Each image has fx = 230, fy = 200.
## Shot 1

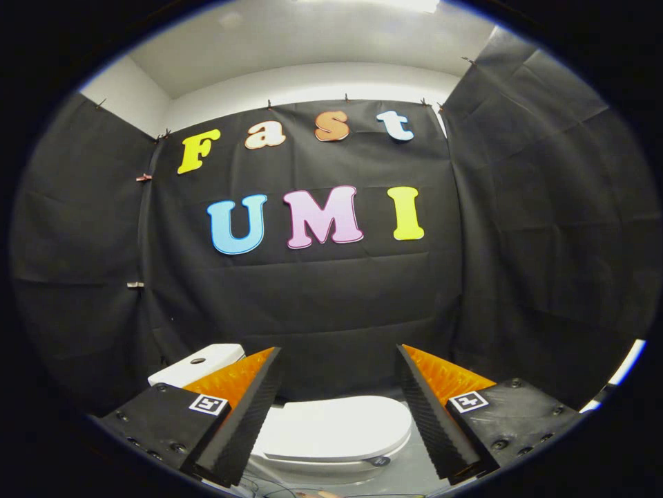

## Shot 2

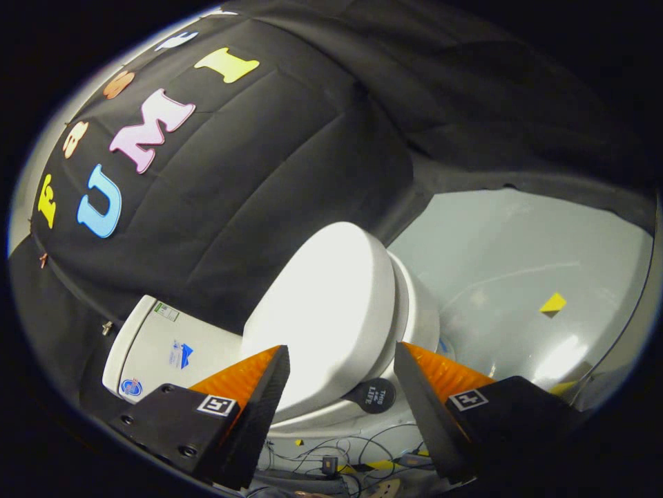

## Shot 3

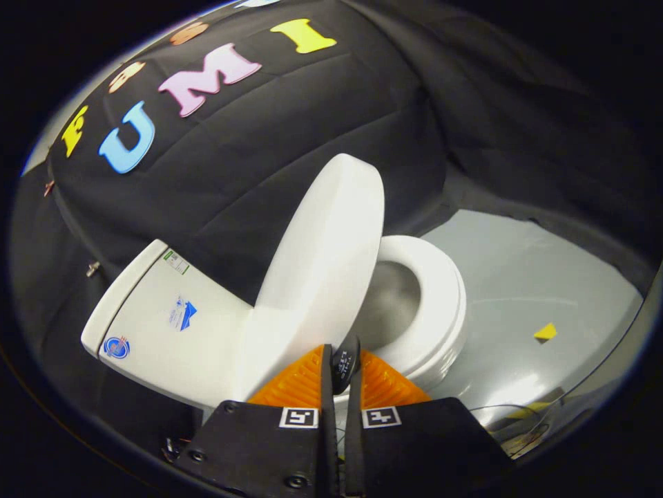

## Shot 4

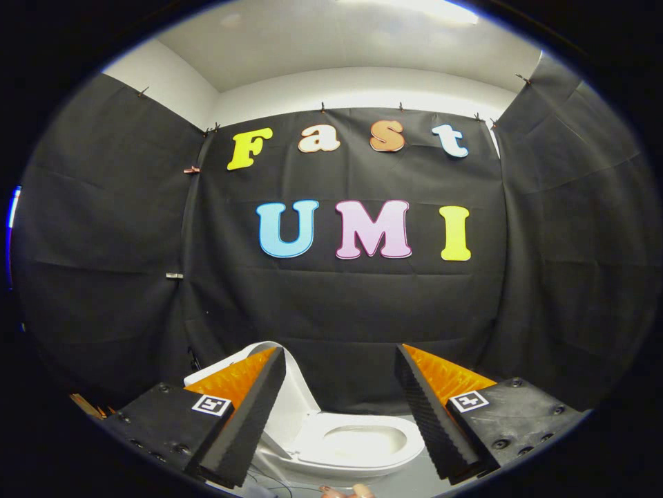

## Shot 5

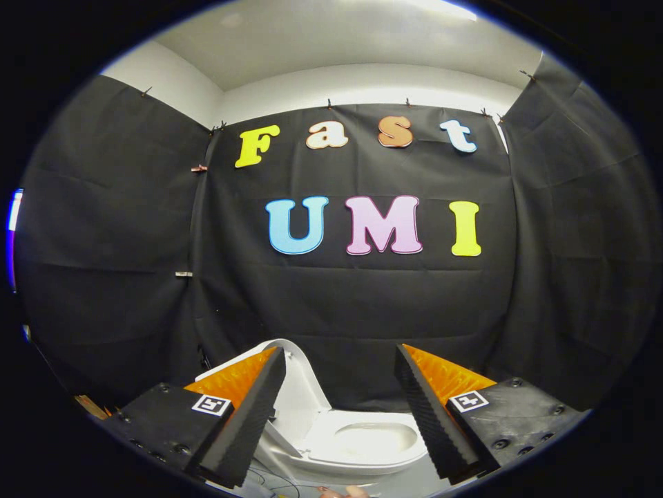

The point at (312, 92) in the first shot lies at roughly 1282 mm from the camera.
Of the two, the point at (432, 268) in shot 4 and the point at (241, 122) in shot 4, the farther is the point at (241, 122) in shot 4.
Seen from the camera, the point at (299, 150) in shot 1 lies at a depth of 1126 mm.
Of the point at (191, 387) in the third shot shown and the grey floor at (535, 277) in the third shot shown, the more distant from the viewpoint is the grey floor at (535, 277) in the third shot shown.
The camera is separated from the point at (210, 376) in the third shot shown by 278 mm.
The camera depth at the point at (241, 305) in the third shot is 447 mm.
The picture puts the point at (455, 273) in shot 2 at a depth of 470 mm.
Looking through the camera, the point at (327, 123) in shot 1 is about 1170 mm away.
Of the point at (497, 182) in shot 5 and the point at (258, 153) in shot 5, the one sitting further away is the point at (258, 153) in shot 5.
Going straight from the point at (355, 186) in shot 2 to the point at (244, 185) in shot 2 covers 391 mm.
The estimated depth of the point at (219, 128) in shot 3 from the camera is 587 mm.
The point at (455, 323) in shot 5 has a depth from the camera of 850 mm.
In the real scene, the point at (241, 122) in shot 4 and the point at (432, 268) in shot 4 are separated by 1752 mm, point to point.
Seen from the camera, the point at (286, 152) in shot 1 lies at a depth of 1127 mm.
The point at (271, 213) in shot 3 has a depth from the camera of 766 mm.
